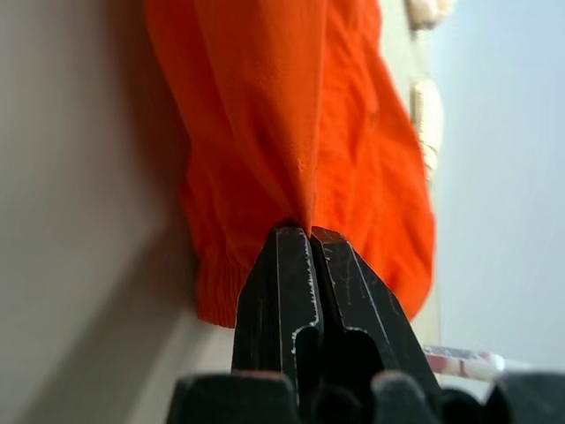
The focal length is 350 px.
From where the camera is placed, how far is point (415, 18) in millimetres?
577

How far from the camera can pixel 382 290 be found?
2.59 inches

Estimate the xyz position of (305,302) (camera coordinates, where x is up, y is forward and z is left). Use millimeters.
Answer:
(-16, 61, -4)

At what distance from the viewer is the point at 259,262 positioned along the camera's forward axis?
0.072m

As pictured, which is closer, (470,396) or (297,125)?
(470,396)

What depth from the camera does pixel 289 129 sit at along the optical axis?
0.262 feet

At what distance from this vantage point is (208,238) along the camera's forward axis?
0.359 feet

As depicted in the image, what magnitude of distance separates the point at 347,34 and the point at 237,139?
15.8 centimetres

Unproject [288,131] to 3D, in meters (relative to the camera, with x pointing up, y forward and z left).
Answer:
(0.018, 0.080, -0.001)

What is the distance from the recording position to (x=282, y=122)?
7.9cm

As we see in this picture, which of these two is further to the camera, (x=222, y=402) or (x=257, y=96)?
(x=257, y=96)

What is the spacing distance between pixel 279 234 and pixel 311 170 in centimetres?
1.8

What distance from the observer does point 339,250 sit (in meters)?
0.073

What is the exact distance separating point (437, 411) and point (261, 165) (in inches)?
2.32

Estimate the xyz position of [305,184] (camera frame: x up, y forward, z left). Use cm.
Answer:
(0.6, 8.2, -0.6)

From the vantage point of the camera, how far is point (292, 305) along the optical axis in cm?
6.0

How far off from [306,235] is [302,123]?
1.03 inches

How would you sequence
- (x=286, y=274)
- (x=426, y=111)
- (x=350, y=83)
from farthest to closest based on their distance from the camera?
(x=426, y=111)
(x=350, y=83)
(x=286, y=274)

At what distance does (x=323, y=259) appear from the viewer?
0.071 m

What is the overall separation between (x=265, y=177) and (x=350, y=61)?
0.495 feet

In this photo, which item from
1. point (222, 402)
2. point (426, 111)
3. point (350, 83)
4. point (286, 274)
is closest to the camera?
point (222, 402)

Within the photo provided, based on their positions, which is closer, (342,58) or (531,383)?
(531,383)

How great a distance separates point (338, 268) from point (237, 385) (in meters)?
0.030
